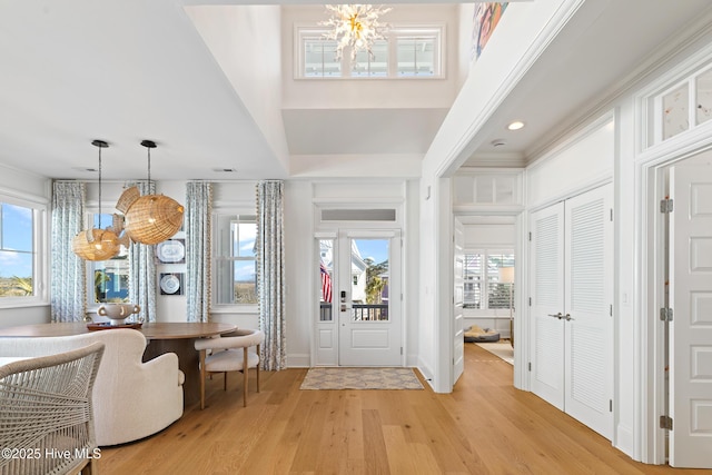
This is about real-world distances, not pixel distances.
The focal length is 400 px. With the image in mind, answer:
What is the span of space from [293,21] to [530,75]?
3.66m

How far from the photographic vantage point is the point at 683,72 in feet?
8.11

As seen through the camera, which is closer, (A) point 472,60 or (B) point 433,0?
(B) point 433,0

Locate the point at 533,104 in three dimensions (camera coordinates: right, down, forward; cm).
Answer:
(148, -112, 338)

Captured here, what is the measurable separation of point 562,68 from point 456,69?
2188 millimetres

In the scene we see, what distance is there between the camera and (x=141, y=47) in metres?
2.25

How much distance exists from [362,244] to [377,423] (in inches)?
107

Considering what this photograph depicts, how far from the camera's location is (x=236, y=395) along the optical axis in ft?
14.4

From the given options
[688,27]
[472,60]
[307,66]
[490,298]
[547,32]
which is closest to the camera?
[547,32]

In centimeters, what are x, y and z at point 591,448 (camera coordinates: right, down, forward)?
(177, 159, 304)

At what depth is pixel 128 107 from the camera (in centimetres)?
312

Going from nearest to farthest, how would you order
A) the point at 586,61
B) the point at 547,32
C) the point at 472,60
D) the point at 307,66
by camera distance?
the point at 547,32 → the point at 586,61 → the point at 472,60 → the point at 307,66

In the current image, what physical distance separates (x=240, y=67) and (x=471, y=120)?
180cm

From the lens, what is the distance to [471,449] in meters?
3.03

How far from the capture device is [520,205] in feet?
15.5

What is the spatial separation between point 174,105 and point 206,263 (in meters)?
2.89

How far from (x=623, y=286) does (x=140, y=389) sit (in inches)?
149

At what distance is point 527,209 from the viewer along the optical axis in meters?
4.66

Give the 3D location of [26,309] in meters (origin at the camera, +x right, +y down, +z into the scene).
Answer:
(-4.20, 0.92, 5.15)

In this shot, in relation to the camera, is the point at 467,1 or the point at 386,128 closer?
the point at 467,1

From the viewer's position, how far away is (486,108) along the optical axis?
9.09ft

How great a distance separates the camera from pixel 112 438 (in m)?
3.09

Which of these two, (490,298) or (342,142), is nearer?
(342,142)
